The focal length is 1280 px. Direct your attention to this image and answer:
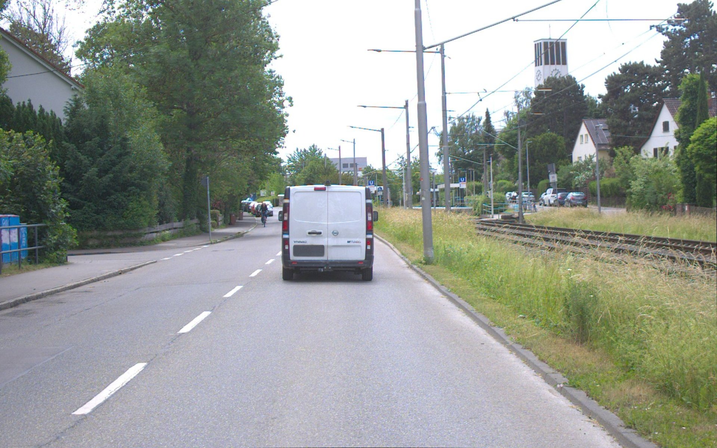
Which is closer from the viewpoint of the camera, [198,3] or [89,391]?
[89,391]

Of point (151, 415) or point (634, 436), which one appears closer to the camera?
point (634, 436)

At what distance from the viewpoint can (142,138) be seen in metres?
56.0

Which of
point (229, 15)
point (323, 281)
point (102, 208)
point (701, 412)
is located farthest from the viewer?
point (229, 15)

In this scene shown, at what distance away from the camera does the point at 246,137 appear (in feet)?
238

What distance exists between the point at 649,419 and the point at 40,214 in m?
29.9

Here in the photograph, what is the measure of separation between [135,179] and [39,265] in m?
21.5

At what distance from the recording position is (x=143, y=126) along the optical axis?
55.3 metres

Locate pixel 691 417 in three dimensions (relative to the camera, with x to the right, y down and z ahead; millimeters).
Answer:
(2240, 1312, 8541)

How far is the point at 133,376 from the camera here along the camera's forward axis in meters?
11.5

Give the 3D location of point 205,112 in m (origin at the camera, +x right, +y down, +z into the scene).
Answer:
(-8.34, -5.87, 70.70)

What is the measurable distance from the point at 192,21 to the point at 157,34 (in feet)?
13.4

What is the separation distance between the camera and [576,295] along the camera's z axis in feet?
45.1

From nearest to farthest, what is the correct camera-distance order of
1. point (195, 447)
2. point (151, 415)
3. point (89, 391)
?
point (195, 447) < point (151, 415) < point (89, 391)

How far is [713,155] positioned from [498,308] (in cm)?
5374

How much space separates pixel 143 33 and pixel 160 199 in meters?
18.3

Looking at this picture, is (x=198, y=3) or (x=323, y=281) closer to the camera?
(x=323, y=281)

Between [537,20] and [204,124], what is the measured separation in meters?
41.5

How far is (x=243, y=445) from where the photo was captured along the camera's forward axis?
8186 millimetres

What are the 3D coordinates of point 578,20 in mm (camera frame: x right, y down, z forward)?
(5469, -4874, 31495)

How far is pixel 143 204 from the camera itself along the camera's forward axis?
5435 cm

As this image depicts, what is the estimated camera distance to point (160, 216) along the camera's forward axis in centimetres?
5588

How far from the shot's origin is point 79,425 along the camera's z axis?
353 inches
